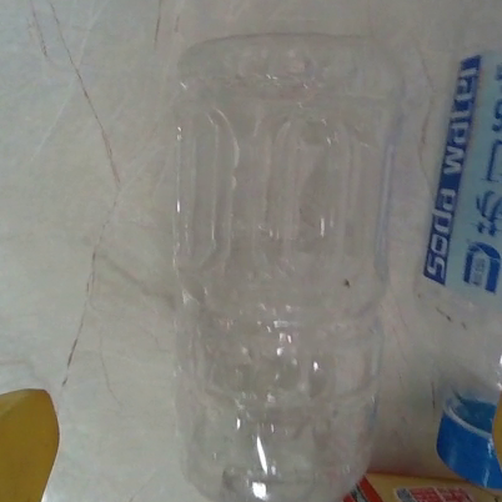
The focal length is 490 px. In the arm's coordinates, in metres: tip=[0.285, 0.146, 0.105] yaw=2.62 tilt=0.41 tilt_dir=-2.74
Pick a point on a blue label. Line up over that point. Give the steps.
Blue label: at (461, 115)
Going straight down, the gripper lands at: (238, 347)
Gap right in the image ≈ 0.080 m
Gap up in the image ≈ 0.063 m
Image right, in the arm's axes = (cos(yaw), sin(yaw)) = (cos(2.62), sin(2.62)) = (-0.867, 0.498)
Image up, in the arm's axes = (-sin(yaw), cos(yaw)) = (-0.498, -0.867)
Move = gap right × image right + gap up × image up = 0.080 × (-0.867, 0.498) + 0.063 × (-0.498, -0.867) = (-0.101, -0.015) m
Goal = tip + move = (0.285, 0.146) + (-0.101, -0.015) = (0.184, 0.131) m
Distance to move = √((-0.101)² + (-0.015)²) = 0.102 m
Lined up before the move (within 0.02 m)? 0.102 ≥ 0.02, so no
